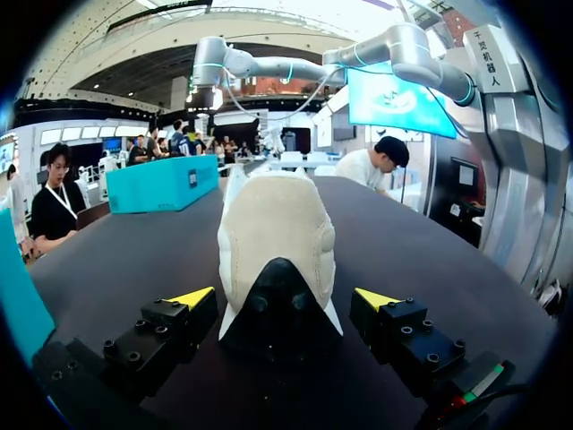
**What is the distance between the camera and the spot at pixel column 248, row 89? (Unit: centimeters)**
540.2 cm

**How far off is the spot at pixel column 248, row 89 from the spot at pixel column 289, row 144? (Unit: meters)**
3.807 m

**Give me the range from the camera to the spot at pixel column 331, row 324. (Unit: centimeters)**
10.8 cm

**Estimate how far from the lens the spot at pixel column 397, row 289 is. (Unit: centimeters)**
17.2 cm

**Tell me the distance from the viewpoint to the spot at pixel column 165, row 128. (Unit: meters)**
5.194 m

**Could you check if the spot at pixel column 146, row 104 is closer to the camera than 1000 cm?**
yes

